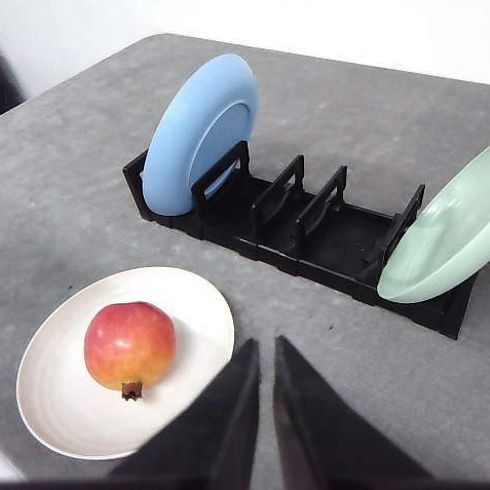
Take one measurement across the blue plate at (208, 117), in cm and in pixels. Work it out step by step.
Real size ≈ 18.3 cm
Edges: (144, 200), (250, 69)
Size in pixels = √((250 − 144)² + (200 − 69)²) = 169 px
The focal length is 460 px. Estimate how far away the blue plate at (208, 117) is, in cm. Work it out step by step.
Depth = focal length × real size / size in pixels = 460 × 18.3 / 169 = 49.8 cm
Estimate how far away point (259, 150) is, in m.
0.685
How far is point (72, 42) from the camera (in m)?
1.302
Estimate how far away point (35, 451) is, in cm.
39.9
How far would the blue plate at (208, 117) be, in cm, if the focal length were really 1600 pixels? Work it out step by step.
Depth = focal length × real size / size in pixels = 1600 × 18.3 / 169 = 173.3 cm
